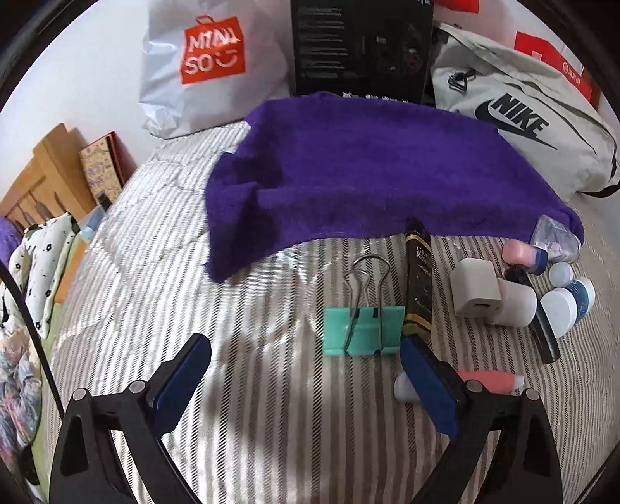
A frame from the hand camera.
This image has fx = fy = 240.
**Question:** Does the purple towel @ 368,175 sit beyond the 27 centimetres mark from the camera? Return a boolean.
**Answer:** False

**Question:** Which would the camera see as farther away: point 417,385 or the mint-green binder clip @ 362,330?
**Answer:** The mint-green binder clip @ 362,330

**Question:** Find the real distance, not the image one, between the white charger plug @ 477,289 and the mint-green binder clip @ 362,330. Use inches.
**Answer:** Roughly 2.8 inches

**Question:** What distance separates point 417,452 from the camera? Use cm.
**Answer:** Roughly 8.4 centimetres

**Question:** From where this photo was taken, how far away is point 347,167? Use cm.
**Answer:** Roughly 20.0 centimetres

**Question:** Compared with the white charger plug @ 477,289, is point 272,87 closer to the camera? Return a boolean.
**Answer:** False

